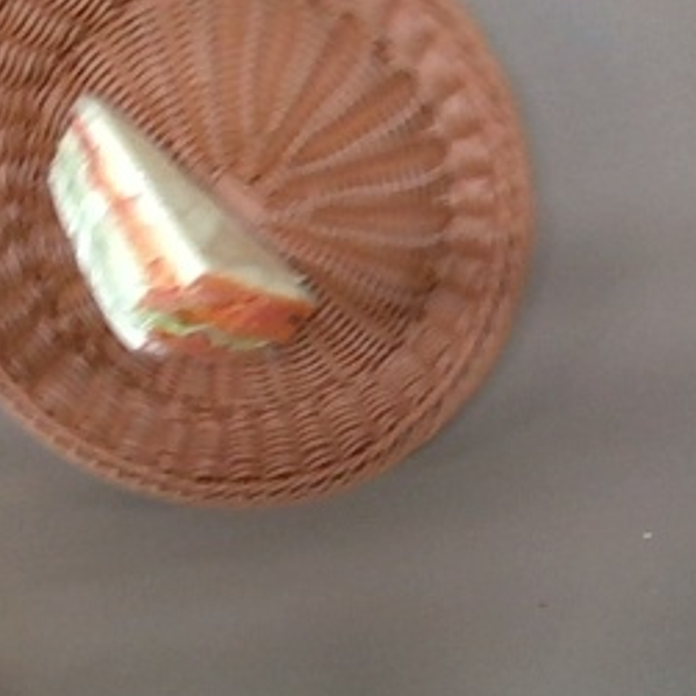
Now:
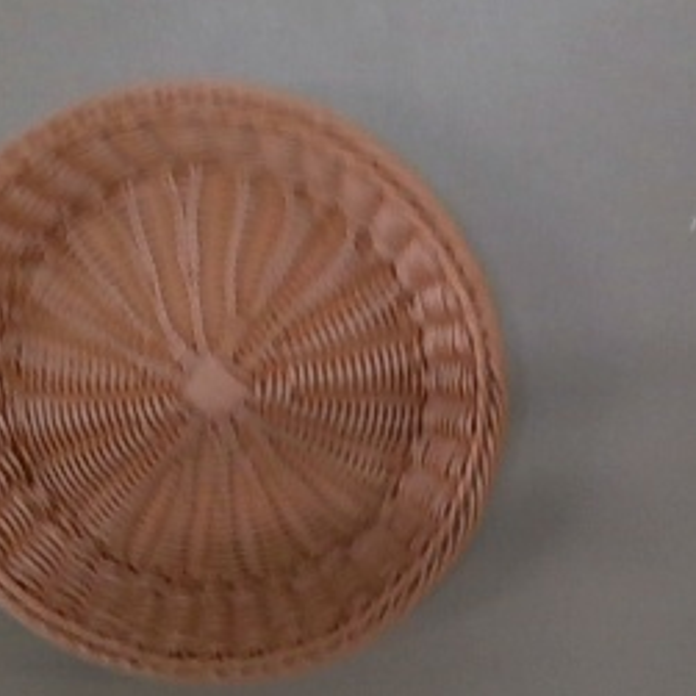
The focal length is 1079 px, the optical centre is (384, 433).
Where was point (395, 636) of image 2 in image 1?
[424, 462]
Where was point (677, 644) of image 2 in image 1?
out of view
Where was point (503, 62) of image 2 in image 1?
out of view
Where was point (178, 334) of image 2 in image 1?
[195, 155]
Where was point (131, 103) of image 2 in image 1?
out of view
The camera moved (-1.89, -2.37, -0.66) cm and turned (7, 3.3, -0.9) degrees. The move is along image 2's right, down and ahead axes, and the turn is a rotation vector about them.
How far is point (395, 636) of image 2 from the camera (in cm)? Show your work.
Match in image 1: (424, 462)
Lens distortion: small
With the camera's turn undone = (424, 462) rotated by (-7, -3.3, 0.9) degrees = (360, 595)
Shift in y = 595 - 636 = -41 px
Pixels from centre = 595 - 433 = 162 px
Depth = (focal length × move down - pixels from centre × move ahead) / shift = (1079 × (-2.37) - 162 × (-0.66)) / (-41) = (-2557.23 - (-106.92)) / (-41) = -2450.31 / (-41) = 59.8 cm
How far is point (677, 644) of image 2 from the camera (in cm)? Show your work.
Match in image 1: out of view, so can't triangulate
Depth ≈ 60.7 cm
